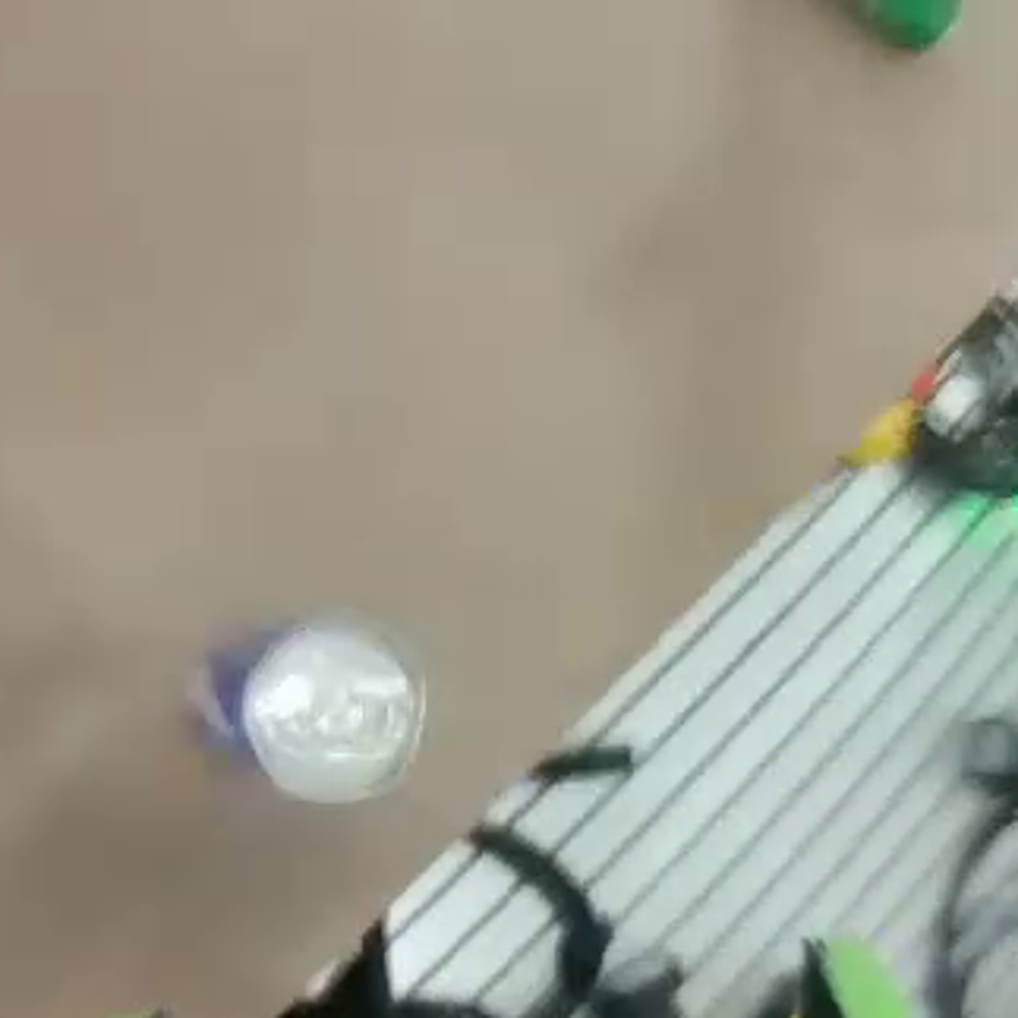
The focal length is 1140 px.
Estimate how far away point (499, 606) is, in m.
0.476
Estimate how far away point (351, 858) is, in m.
0.454
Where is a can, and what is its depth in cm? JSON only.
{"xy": [313, 698], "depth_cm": 31.4}
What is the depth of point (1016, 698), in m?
0.765
